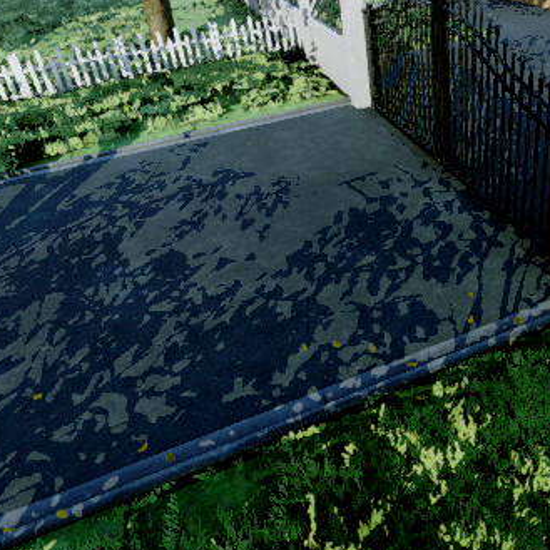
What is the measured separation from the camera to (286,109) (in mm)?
10981

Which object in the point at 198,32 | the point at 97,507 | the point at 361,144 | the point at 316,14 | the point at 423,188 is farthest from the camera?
the point at 198,32

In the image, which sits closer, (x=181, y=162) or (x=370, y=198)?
(x=370, y=198)

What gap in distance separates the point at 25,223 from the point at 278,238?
13.1 feet

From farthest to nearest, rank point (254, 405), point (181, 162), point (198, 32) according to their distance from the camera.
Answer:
1. point (198, 32)
2. point (181, 162)
3. point (254, 405)

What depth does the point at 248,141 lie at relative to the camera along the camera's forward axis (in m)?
9.84

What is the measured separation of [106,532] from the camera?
468cm

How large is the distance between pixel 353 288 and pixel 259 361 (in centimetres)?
132

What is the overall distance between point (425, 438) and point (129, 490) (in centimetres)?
233

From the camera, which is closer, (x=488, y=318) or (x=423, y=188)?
(x=488, y=318)

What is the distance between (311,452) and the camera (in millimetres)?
4787

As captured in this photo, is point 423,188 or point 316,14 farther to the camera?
point 316,14

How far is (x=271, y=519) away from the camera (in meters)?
4.24

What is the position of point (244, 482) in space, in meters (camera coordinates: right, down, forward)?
(-0.17, 1.50, 4.52)

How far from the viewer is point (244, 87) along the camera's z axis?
39.8ft

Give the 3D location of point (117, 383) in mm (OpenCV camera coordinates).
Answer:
(-1421, 958, 5795)

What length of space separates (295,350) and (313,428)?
1010 millimetres

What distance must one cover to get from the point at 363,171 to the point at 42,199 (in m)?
5.12

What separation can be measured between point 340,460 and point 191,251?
3.59 metres

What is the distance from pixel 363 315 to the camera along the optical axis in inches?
227

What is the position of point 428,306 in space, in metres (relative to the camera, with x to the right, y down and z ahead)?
(1.66, 0.33, 5.67)

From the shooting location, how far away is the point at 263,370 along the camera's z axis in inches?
217

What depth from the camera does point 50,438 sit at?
17.9 feet
